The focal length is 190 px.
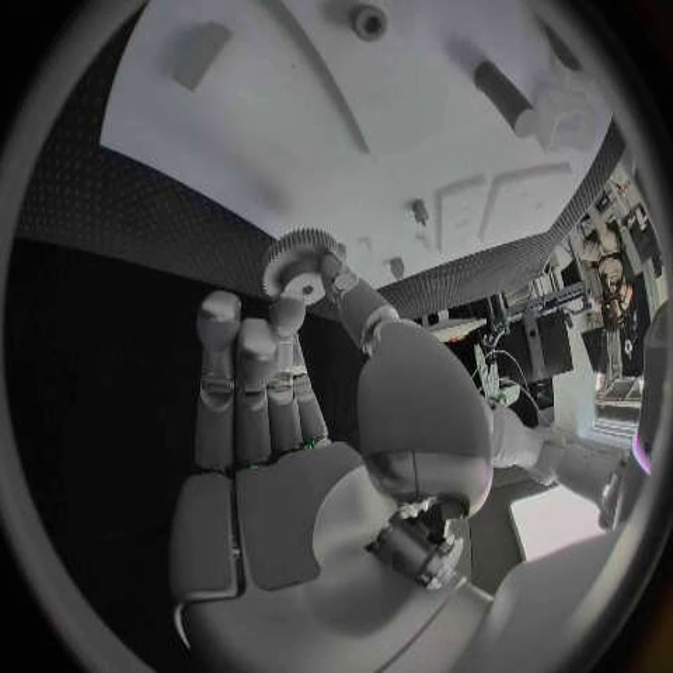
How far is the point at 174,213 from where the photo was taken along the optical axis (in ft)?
0.37

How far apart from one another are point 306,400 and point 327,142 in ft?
0.46

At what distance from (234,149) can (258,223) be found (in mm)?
68

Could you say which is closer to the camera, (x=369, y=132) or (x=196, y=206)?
(x=369, y=132)

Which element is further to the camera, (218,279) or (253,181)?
(218,279)

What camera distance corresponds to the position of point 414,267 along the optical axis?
0.937 ft

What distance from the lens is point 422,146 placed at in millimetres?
98

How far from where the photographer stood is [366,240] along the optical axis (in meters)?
0.21

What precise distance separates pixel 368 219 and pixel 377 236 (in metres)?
0.03

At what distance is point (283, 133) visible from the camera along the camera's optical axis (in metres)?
0.09

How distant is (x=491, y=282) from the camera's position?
0.40m

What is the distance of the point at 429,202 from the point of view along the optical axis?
15.5 cm

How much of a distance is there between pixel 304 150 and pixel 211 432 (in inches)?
5.67

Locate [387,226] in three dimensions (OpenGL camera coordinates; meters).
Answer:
(0.061, 0.096, -0.188)

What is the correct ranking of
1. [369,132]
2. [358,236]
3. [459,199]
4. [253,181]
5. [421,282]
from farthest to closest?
1. [421,282]
2. [358,236]
3. [459,199]
4. [253,181]
5. [369,132]

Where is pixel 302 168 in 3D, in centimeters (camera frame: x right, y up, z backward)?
(-2.1, 9.6, -11.4)

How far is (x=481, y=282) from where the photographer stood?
0.40 metres

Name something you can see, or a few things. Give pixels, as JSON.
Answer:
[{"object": "small toothed gear", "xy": [295, 262]}]
